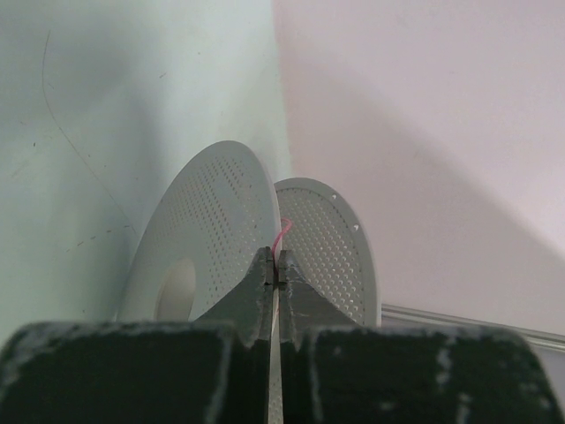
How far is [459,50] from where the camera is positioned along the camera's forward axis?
20.96 inches

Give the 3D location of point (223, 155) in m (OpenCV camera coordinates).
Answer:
(-0.033, -0.032, 0.214)

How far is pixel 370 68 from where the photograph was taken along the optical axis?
583 mm

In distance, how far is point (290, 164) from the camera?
73.3 centimetres

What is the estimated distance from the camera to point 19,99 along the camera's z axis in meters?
0.20

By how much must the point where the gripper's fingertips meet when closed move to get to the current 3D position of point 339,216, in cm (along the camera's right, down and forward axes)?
(3.4, -1.6, 6.5)

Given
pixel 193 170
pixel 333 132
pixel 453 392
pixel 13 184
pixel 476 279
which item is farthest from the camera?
pixel 476 279

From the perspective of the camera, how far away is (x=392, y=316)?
1.05m

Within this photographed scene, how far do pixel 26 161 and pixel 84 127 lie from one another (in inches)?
1.81

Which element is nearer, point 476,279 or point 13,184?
point 13,184

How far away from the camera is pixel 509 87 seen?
55.0 centimetres

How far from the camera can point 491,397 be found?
0.101 ft

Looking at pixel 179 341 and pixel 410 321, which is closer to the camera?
pixel 179 341

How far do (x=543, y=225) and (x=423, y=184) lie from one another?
24.1cm

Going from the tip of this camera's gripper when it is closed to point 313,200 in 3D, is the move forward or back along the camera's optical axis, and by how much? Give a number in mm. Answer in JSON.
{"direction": "forward", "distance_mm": 76}

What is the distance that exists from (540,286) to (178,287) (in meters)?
0.89

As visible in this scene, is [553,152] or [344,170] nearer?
[553,152]

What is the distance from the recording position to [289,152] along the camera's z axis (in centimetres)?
71.1

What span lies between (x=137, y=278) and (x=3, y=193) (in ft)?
0.34

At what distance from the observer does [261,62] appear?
1.714ft

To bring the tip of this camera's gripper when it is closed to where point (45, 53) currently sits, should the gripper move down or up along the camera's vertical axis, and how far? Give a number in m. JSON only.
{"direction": "up", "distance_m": 0.106}

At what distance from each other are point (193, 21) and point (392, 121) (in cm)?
39.7

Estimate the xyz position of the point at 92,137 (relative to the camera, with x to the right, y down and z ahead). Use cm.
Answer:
(-12.4, -4.9, 24.7)

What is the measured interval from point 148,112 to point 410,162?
1.691 ft

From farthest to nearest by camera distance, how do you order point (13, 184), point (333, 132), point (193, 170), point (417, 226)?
1. point (417, 226)
2. point (333, 132)
3. point (193, 170)
4. point (13, 184)

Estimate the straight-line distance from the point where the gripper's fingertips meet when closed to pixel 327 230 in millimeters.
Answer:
71

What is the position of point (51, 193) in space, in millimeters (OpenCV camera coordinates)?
(-136, -11, 222)
